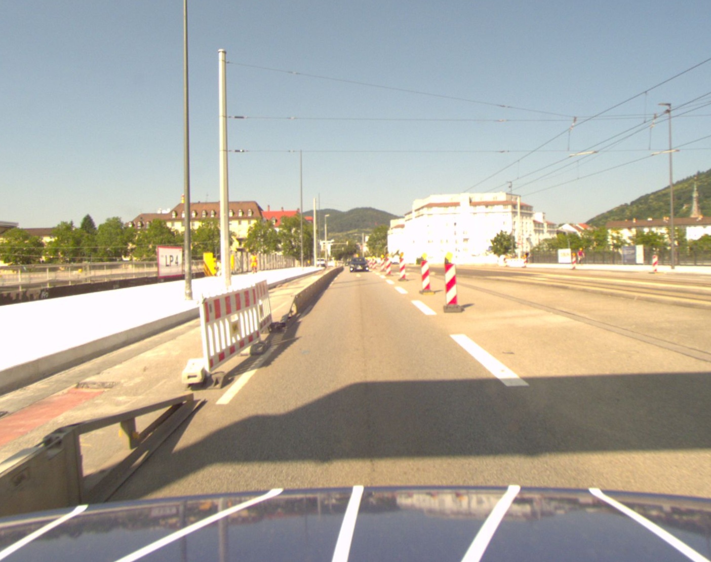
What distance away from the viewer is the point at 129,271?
21.5 m

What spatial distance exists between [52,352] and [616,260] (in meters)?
53.4

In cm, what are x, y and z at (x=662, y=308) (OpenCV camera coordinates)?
(722, 64, 1082)

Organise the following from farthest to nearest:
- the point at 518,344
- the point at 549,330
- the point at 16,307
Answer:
the point at 16,307 > the point at 549,330 > the point at 518,344

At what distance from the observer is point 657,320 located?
9.63 metres

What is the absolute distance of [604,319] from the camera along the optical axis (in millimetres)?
10064

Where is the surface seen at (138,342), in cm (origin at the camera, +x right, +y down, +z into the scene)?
(-438, 122, 943)

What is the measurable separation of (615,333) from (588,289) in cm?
728

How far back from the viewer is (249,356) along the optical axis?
7190 millimetres

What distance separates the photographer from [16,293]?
14.5 metres

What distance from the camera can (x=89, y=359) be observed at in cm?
780

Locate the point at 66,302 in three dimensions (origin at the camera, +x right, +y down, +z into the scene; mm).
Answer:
(-9186, 660, 14796)

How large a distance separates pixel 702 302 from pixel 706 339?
4.60m

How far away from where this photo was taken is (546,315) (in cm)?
1098

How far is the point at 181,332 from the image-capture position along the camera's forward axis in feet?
36.3

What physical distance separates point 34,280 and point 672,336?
17.6 metres

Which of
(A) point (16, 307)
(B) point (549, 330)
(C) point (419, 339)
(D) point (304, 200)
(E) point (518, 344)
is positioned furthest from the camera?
(D) point (304, 200)

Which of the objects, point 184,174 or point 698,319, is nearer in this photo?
point 698,319

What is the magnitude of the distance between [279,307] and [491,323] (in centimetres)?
693

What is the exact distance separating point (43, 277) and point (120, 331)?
8357 mm

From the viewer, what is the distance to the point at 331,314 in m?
12.5

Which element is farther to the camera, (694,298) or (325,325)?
(694,298)
